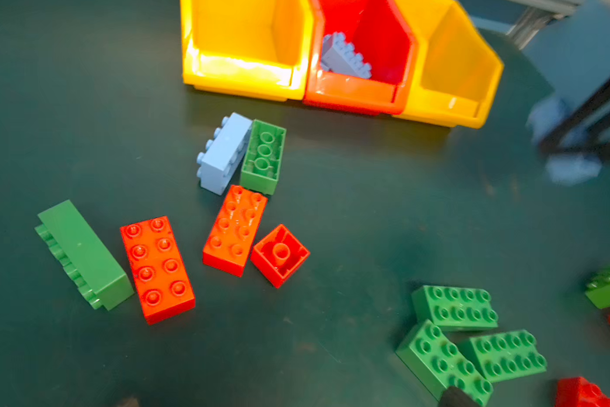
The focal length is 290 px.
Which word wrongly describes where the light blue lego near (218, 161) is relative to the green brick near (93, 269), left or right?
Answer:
Left.
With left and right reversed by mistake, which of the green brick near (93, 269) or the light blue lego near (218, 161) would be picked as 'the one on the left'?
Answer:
The light blue lego.
